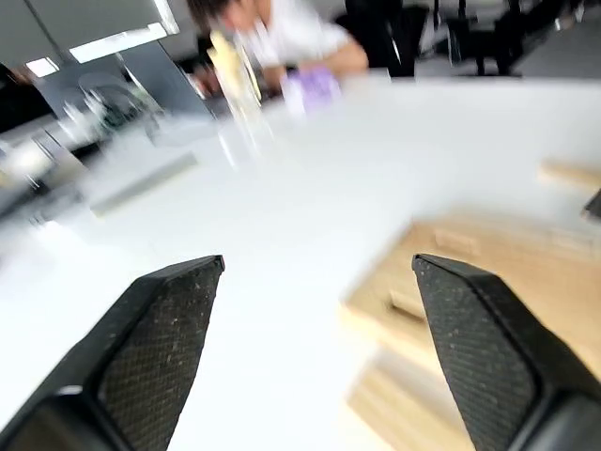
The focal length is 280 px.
Not the pixel distance, the real one: how far is point 195,321 from point 107,435?
(a) 3.4 cm
(b) 7.1 cm
(a)
Find the distance between point 160,414 and the camera.
(a) 10.1 cm
(b) 16.5 cm
(c) 27.1 cm
(d) 6.2 cm
(d)
what's the real distance point 475,405 to point 429,291
(a) 6.2 cm
(b) 1.6 cm
(c) 12.1 cm
(d) 3.2 cm
(d)
How far does the camera sit from point 107,435?
(a) 4.9 cm
(b) 8.1 cm
(a)
Estimate the distance from the camera to point 541,333.
(a) 11.5 cm
(b) 23.7 cm
(c) 5.6 cm
(c)
Of the two, point 429,291 and point 485,365, which one is farther back?
(a) point 485,365
(b) point 429,291
(b)
